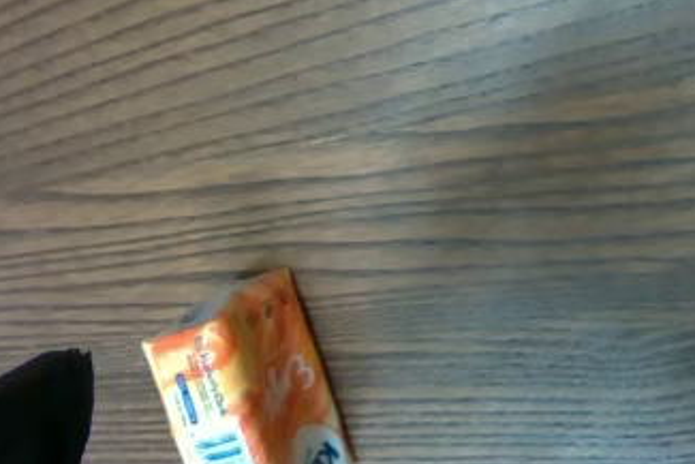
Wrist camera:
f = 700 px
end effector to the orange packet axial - 7 centimeters
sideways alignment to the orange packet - 5 centimeters left
